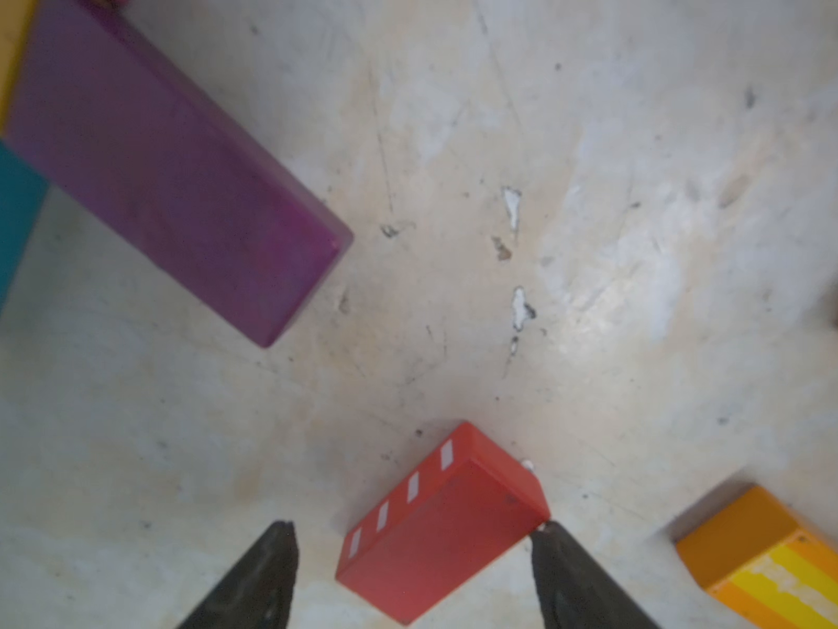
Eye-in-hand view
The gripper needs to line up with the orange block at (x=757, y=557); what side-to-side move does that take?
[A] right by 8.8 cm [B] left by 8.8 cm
A
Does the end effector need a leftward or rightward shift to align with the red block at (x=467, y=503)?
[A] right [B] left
A
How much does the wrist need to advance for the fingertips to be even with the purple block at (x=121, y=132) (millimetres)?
7 mm
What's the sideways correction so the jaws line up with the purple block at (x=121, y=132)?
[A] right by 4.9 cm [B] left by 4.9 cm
B
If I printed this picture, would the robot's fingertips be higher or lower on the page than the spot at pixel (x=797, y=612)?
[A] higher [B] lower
A
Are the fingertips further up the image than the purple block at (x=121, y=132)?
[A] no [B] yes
A
